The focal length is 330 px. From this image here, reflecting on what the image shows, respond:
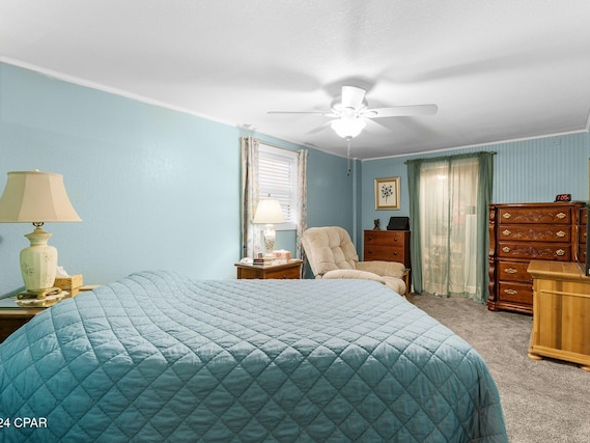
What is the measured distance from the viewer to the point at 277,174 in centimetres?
470

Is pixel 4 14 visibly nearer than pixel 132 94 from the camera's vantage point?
Yes

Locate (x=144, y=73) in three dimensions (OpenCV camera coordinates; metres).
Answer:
(-1.20, -1.19, 2.67)

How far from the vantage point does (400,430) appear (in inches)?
44.2

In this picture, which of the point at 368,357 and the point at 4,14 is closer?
the point at 368,357

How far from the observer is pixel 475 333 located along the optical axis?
3.63 m

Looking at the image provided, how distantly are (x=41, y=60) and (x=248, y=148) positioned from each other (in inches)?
82.5

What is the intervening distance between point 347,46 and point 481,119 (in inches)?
95.6

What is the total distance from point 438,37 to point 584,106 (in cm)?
243

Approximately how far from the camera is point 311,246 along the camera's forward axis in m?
4.21

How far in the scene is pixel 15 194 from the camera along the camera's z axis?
6.83 ft

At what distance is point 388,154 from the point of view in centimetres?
578

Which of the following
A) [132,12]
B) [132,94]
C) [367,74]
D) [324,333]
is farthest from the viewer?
[132,94]

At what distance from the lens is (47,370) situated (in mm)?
1170

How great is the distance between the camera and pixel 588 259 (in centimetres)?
274

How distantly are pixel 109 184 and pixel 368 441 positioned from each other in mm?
2870

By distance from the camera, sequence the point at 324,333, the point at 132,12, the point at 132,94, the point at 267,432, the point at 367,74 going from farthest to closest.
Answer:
the point at 132,94, the point at 367,74, the point at 132,12, the point at 324,333, the point at 267,432

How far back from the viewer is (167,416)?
42.8 inches

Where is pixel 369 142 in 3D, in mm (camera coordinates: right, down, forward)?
(1128, -1188, 4916)

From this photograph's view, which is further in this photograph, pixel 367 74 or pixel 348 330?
pixel 367 74

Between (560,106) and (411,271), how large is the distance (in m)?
3.20

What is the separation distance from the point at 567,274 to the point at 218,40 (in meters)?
3.41

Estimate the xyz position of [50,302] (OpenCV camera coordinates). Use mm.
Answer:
(-1578, 522, 2164)
